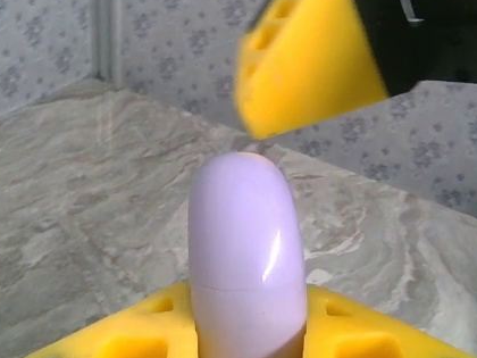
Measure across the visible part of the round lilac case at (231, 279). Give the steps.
True span ≈ 1.9 cm
Endpoints: (190, 283), (303, 274)
Apparent span = √((303 - 190)² + (283 - 274)²) = 113 px
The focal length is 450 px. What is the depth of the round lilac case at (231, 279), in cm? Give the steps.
Depth = focal length × true span / apparent span = 450 × 1.9 / 113 = 7.6 cm
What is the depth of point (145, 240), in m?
0.49
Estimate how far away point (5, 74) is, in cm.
66.7
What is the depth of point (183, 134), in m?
0.69
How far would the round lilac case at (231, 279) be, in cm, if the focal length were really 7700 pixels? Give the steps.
Depth = focal length × true span / apparent span = 7700 × 1.9 / 113 = 129.5 cm
